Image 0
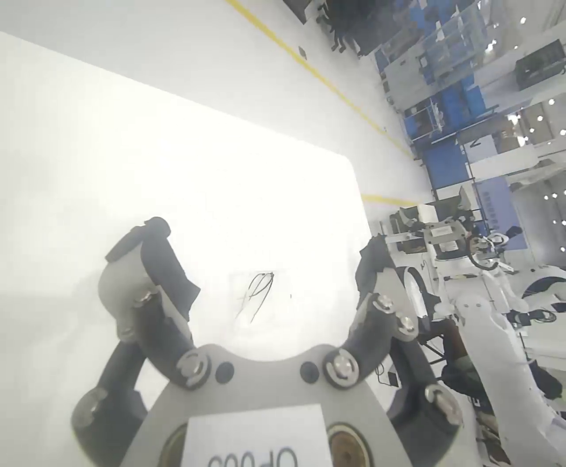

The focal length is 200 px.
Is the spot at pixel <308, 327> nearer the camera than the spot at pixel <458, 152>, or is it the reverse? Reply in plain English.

The spot at pixel <308, 327> is closer.

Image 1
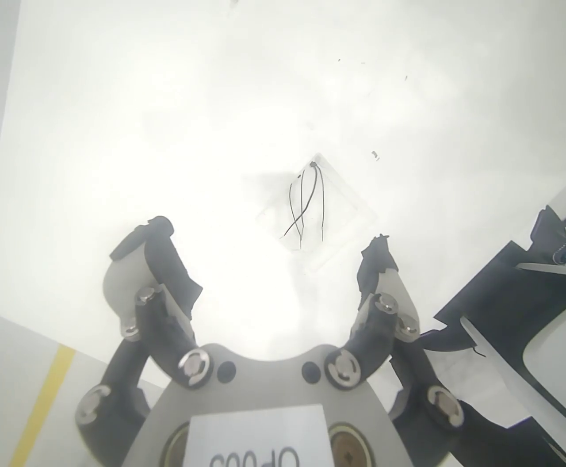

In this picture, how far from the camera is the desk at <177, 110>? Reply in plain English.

The desk at <177, 110> sits about 22 cm away.

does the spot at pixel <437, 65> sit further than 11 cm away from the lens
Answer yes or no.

Yes

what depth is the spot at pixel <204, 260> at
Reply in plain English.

27 cm from the camera.

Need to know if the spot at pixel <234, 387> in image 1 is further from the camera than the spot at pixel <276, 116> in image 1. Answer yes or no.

No

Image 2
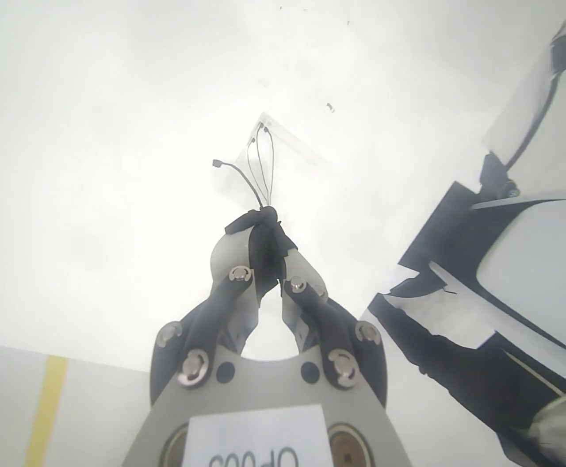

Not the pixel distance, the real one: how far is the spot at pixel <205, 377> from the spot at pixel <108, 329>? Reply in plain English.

It's about 35 cm.

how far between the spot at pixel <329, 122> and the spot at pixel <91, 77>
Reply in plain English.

Roughly 26 cm in a straight line.

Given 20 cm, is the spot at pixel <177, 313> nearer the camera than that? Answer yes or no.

No

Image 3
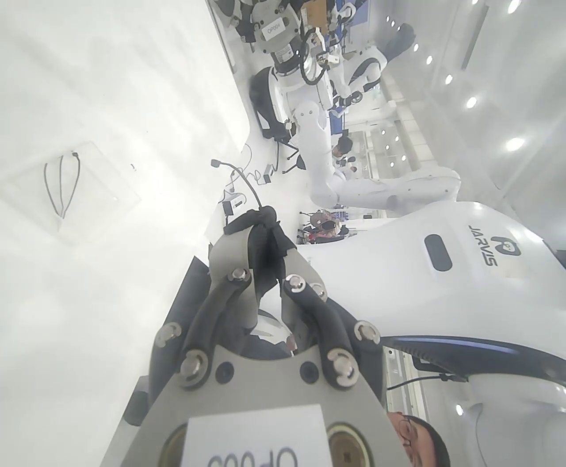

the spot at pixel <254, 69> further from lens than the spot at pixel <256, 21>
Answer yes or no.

Yes

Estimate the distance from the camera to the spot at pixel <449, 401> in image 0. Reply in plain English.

Roughly 6 cm from the viewpoint.

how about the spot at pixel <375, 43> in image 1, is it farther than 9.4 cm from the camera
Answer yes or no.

Yes

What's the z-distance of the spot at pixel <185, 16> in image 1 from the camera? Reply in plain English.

The spot at pixel <185, 16> in image 1 sits about 20 cm away.

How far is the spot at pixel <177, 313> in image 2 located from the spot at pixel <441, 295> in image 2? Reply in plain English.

Approximately 158 cm.

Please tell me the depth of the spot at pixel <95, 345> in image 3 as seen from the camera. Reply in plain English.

Close to 28 cm.

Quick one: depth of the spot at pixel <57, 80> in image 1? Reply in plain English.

Close to 22 cm.

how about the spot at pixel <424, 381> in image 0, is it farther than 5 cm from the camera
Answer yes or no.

Yes

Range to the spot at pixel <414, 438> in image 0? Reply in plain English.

The camera is 6 cm from the spot at pixel <414, 438> in image 0.

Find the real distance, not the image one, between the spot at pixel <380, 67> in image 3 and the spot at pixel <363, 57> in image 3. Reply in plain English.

~19 cm

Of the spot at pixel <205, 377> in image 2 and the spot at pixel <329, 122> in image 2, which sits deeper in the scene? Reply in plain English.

The spot at pixel <329, 122> in image 2 sits farther back.

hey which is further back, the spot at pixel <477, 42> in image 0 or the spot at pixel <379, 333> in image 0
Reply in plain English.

The spot at pixel <477, 42> in image 0 lies farther out.

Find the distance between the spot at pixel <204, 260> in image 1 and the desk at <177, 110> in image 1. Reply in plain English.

18 cm

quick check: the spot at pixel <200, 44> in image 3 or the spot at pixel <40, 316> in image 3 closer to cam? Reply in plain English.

The spot at pixel <40, 316> in image 3, I think.

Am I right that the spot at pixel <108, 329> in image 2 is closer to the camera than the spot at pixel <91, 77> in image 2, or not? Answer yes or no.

No

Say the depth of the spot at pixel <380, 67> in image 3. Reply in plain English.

I'd say 186 cm.

